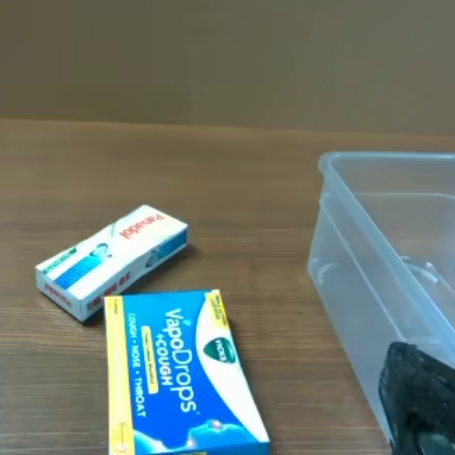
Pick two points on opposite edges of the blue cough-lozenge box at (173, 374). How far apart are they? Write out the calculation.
True size ≈ 7.4 cm
Opposite edges: (110, 376), (241, 372)
Size in the image = √((241 − 110)² + (376 − 372)²) = 131 px
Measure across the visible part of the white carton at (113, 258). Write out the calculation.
True size ≈ 4.6 cm
Opposite edges: (96, 234), (131, 282)
Size in the image = √((131 − 96)² + (282 − 234)²) = 59 px
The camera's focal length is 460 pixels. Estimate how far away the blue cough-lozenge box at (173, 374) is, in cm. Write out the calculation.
Depth = focal length × true size ÷ size in the image = 460 × 7.4 ÷ 131 = 26.0 cm
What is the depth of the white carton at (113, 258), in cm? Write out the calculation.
Depth = focal length × true size ÷ size in the image = 460 × 4.6 ÷ 59 = 35.9 cm
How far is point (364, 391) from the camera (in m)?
0.284
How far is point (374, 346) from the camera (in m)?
0.272
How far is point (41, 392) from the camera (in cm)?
27.4
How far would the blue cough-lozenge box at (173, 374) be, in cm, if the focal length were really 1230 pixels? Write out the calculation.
Depth = focal length × true size ÷ size in the image = 1230 × 7.4 ÷ 131 = 69.5 cm
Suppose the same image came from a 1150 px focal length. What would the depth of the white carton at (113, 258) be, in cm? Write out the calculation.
Depth = focal length × true size ÷ size in the image = 1150 × 4.6 ÷ 59 = 89.7 cm
